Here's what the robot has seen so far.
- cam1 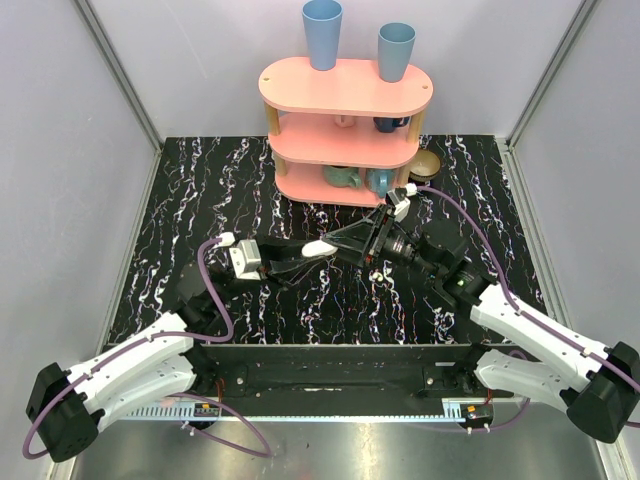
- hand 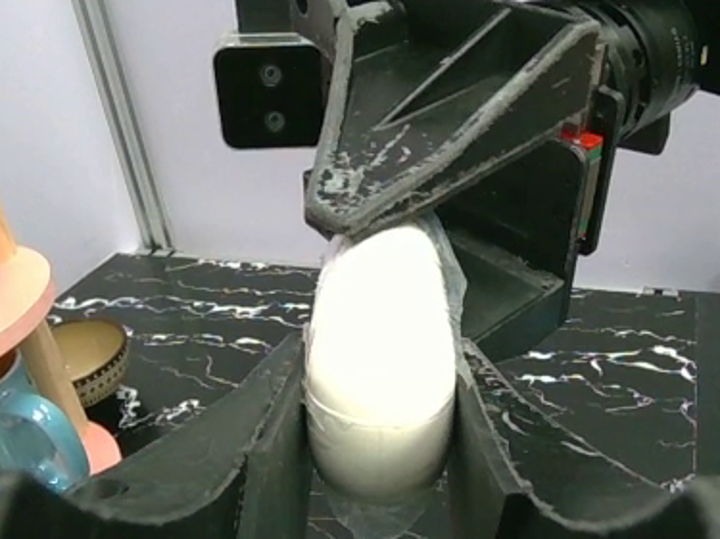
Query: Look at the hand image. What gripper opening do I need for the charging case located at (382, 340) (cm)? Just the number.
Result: 2.3
